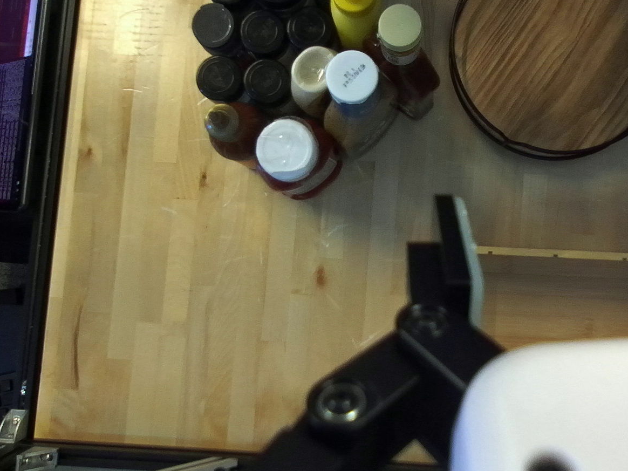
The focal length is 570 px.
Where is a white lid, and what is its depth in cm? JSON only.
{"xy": [286, 144], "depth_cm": 49.3}
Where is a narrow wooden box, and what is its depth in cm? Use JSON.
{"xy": [562, 294], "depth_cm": 62.7}
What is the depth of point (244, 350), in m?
0.633
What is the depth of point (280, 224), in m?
0.641
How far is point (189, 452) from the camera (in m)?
0.620
